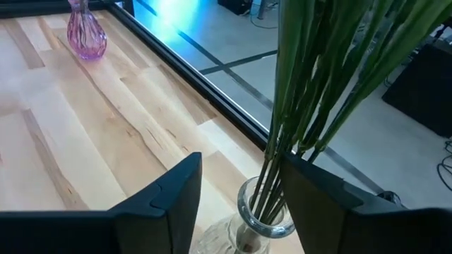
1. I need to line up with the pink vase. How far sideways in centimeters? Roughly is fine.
25 left
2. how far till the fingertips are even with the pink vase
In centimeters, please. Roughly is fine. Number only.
32
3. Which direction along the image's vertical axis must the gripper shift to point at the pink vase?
up
